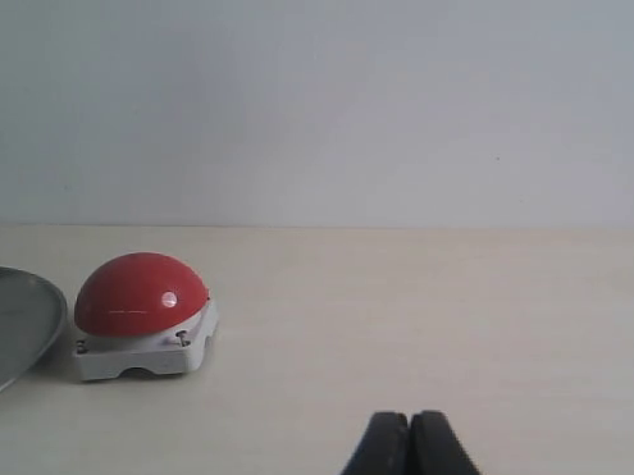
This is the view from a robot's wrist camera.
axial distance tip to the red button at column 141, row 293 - 0.33 m
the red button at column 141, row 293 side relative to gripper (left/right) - left
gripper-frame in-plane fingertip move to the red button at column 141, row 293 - 0.19 m to the left, then 0.10 m down
